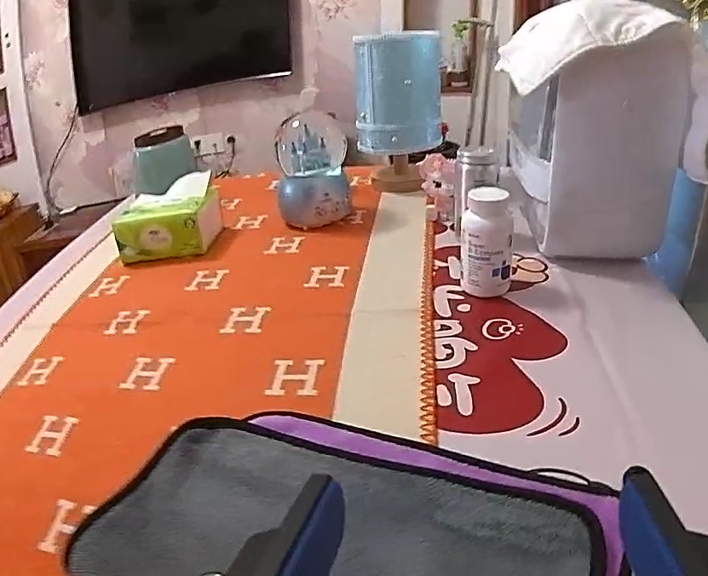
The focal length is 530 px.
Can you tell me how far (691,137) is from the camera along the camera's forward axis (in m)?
0.448

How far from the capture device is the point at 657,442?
310 millimetres

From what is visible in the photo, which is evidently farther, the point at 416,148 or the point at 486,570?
the point at 416,148

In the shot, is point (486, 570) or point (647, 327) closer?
point (486, 570)

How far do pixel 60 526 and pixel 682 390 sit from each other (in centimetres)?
49.4

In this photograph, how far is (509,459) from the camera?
1.056ft

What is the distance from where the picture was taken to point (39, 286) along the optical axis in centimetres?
67.9

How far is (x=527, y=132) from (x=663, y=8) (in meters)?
0.261

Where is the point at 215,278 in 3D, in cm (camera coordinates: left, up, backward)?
(16.6, 1.4, -61.1)

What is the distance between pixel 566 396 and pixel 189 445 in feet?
0.929

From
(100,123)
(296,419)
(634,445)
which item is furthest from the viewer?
(100,123)

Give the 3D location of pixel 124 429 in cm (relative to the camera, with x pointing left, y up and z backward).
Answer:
(19.6, -10.8, -39.3)

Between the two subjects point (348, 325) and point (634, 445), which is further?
point (348, 325)

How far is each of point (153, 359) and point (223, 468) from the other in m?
0.187

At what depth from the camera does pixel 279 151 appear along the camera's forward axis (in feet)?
2.276

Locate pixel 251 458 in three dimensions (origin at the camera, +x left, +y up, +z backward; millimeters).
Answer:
(73, -113, -339)

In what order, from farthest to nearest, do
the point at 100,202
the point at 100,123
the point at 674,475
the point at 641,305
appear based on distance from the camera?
1. the point at 100,202
2. the point at 100,123
3. the point at 641,305
4. the point at 674,475

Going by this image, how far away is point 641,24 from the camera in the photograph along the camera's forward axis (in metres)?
0.401

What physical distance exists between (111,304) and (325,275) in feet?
0.882

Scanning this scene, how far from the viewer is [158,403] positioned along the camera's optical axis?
0.417 m

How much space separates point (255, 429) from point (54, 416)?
0.721 ft

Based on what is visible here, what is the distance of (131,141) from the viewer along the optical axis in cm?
231.6

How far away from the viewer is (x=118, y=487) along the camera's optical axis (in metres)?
0.337
